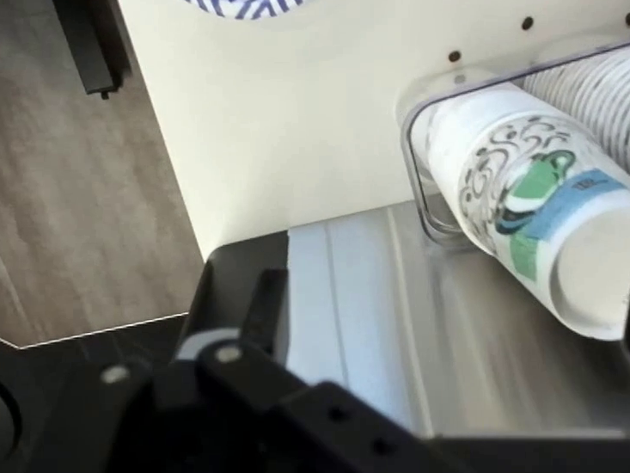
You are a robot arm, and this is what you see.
Pixel (480, 297) further away than pixel (150, 314)?
A) Yes
B) No
=> B
distance from camera to pixel (80, 193)?
A) 150 centimeters
B) 84 centimeters
C) 47 centimeters
=> A
What is the true 3D distance from pixel (5, 124) to pixel (99, 233)?
A) 21 centimeters
B) 14 centimeters
C) 32 centimeters
=> C
how far away is pixel (99, 233) from the camera in this shot
A) 83 centimeters
B) 154 centimeters
=> B
Could you figure out which of pixel (443, 390) and pixel (125, 283) is farther away?
A) pixel (125, 283)
B) pixel (443, 390)
=> A
What depth would a depth sensor at the camera report for pixel (5, 124)?
A) 144 centimeters
B) 80 centimeters
=> A
